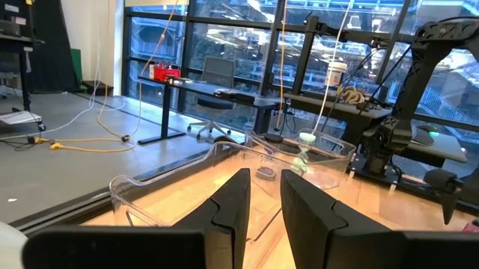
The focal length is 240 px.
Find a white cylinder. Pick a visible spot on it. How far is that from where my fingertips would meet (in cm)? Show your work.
Where the fingertips would meet: pixel (264, 179), depth ≈ 11.0 cm
White cylinder: pixel (338, 67), depth ≈ 147.3 cm
Ahead = object depth - fingertip depth = 147.3 - 11.0 = 136.3 cm
Right of the fingertips ≈ 58.2 cm
Down from the fingertips ≈ -44.3 cm
Straight-line distance = √(ahead² + right² + down²) = √(136.3² + 58.2² + (-44.3)²) = 154.7 cm
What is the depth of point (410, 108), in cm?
60.7
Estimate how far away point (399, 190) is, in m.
0.654
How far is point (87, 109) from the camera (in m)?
3.870
